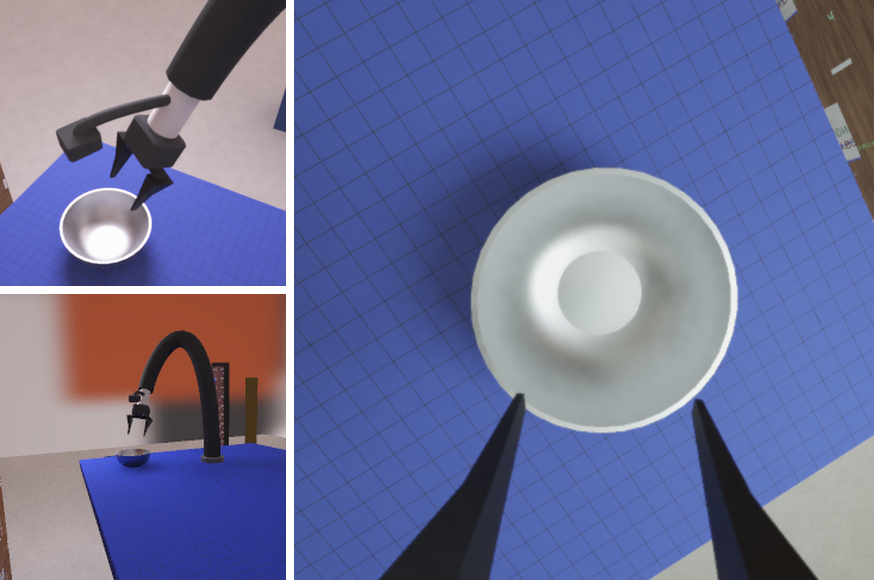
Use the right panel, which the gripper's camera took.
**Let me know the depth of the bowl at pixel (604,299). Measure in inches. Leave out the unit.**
9.5

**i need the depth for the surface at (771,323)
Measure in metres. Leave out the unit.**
0.254

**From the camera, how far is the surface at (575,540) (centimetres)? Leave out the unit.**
26.5

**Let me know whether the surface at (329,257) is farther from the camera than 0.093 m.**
Yes

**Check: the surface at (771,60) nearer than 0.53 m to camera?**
Yes

